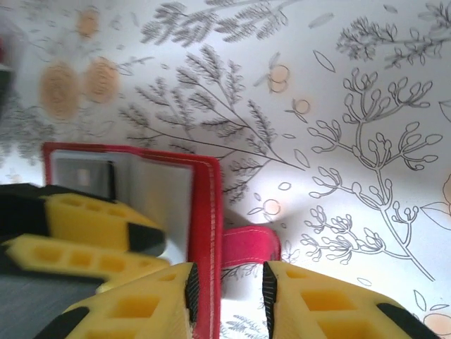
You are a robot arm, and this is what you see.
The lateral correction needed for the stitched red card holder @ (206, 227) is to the left.
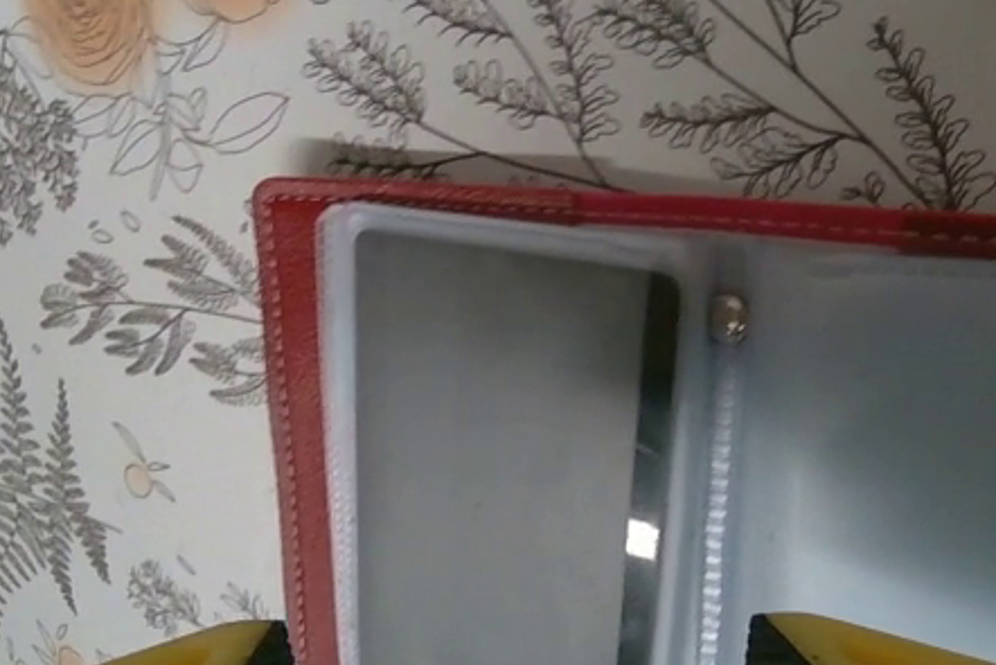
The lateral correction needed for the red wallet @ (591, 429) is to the right.
